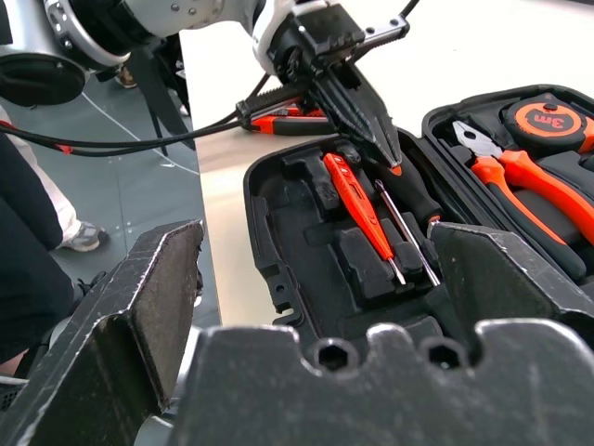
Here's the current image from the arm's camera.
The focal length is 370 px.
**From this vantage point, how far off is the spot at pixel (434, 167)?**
The camera is 268 mm from the spot at pixel (434, 167).

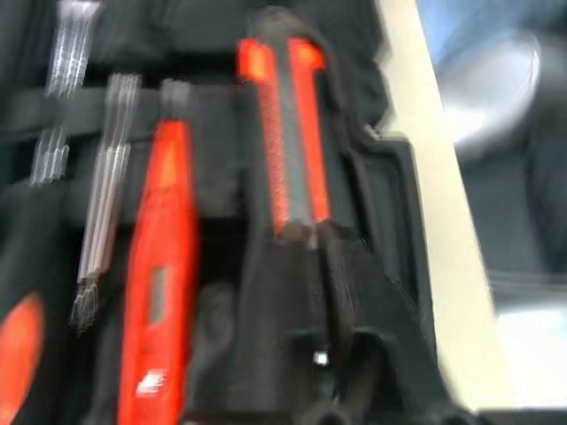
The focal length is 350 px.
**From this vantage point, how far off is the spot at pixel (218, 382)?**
The camera is 98 mm from the spot at pixel (218, 382).

